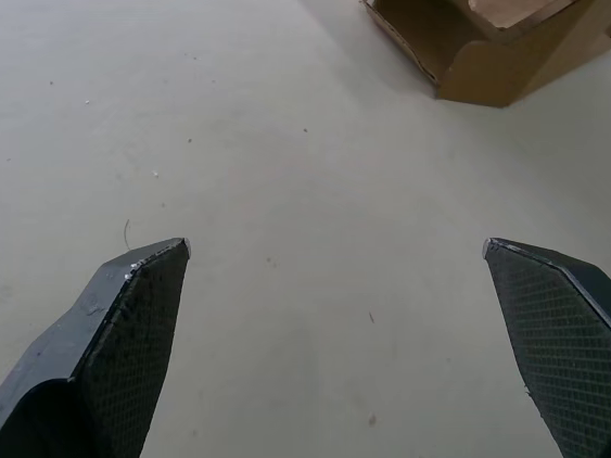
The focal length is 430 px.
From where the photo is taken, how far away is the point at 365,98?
0.655ft

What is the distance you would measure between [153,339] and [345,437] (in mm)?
67

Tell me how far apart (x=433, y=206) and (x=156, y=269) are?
124mm

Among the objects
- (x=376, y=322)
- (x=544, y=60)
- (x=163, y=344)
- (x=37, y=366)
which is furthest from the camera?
(x=544, y=60)

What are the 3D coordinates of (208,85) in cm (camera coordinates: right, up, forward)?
(-4.1, 6.2, 18.1)

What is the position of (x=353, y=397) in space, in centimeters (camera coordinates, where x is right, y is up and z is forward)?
(1.4, -4.9, 12.5)

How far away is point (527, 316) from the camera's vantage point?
8.7 centimetres

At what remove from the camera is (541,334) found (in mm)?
82

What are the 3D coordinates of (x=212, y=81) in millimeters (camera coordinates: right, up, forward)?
(-40, 64, 183)

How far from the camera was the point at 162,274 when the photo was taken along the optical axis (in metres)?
0.084

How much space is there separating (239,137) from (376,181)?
5.8cm

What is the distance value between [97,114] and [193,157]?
0.137 feet

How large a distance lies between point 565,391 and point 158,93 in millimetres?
166

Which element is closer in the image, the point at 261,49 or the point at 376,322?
the point at 376,322

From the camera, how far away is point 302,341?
0.426 feet

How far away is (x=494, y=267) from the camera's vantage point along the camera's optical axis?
0.102m

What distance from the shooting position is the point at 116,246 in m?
0.138

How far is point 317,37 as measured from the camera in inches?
8.44

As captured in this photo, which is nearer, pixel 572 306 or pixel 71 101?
pixel 572 306

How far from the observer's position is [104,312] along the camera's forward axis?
0.214 feet

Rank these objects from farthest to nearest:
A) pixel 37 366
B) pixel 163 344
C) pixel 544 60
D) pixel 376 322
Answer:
pixel 544 60 → pixel 376 322 → pixel 163 344 → pixel 37 366

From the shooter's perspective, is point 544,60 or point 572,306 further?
point 544,60
